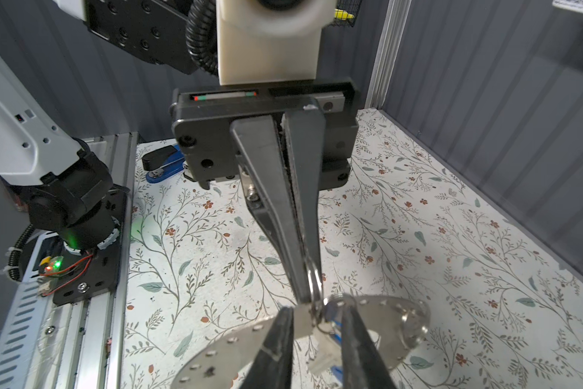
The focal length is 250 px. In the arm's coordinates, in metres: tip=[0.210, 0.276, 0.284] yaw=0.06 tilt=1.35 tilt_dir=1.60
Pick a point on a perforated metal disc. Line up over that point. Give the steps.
Perforated metal disc: at (219, 354)
Where the gripper would land: (313, 327)
Offset right in the image: about -0.036 m
Offset up in the image: about -0.006 m
Image right, in the arm's axes = (cos(yaw), sin(yaw)) = (cos(0.06), sin(0.06)) = (0.998, 0.060)
Image up, in the arm's axes = (-sin(yaw), cos(yaw)) = (-0.060, 0.998)
Move = offset right * image right + offset up * image up = -0.036 * (0.998, 0.060) + (-0.006) * (-0.060, 0.998) = (-0.036, -0.008) m
New position = tip + move = (0.210, 0.276) + (-0.036, -0.008) = (0.174, 0.268) m
Length of the move = sqrt((-0.036)^2 + (-0.008)^2) = 0.037 m
Lined up before moving (within 0.02 m)? 0.037 >= 0.02, so no
